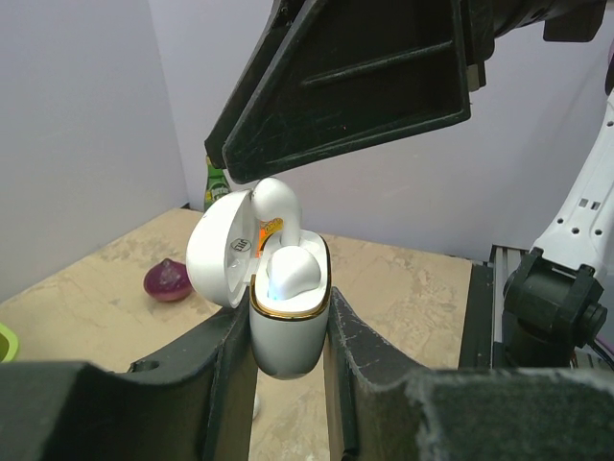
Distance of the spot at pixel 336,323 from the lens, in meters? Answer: The spot at pixel 336,323 sits about 0.101 meters away.
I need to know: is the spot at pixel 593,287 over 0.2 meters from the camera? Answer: Yes
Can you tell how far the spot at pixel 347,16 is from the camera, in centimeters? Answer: Close to 11.4 centimeters.
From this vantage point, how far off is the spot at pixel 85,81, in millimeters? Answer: About 682 millimeters.
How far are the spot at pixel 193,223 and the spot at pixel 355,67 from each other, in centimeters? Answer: That's roughly 78.5 centimeters.
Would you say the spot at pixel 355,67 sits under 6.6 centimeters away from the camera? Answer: No
